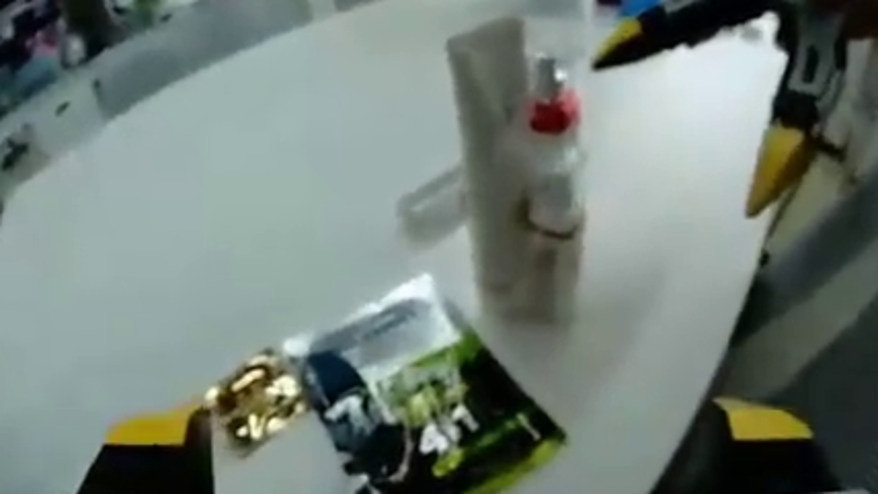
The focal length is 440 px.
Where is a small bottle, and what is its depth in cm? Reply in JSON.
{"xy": [552, 152], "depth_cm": 21.9}
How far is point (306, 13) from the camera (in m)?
1.756
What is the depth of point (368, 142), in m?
0.493
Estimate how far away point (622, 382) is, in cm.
23.5
